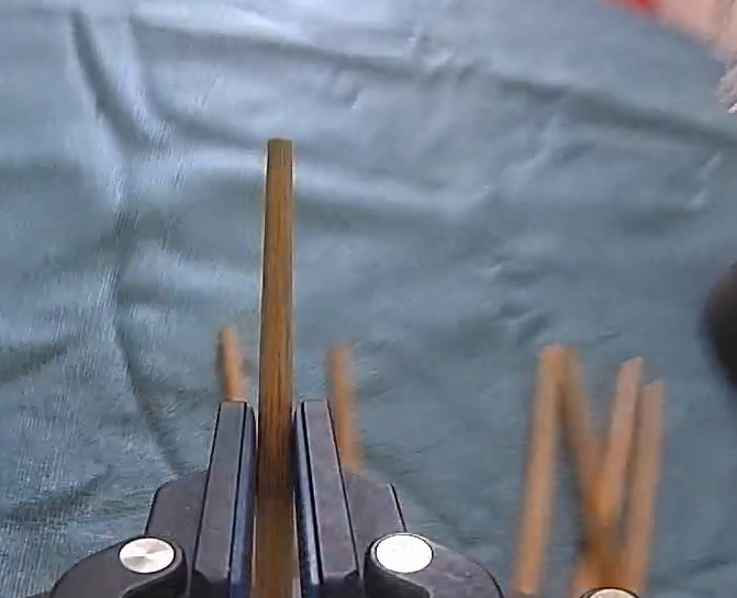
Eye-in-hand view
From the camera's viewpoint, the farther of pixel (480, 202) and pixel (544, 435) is pixel (480, 202).
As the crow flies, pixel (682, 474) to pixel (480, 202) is 16.1cm.
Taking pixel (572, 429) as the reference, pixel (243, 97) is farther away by 5.6cm.
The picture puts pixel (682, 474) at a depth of 26.8cm.
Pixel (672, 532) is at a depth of 24.9cm.
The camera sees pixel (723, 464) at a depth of 27.9cm.
